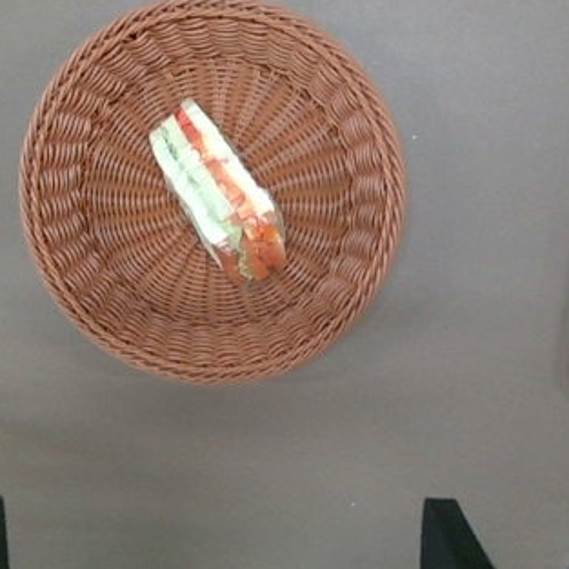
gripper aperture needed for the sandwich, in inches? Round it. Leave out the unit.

2

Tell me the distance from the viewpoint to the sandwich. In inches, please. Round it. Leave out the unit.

19

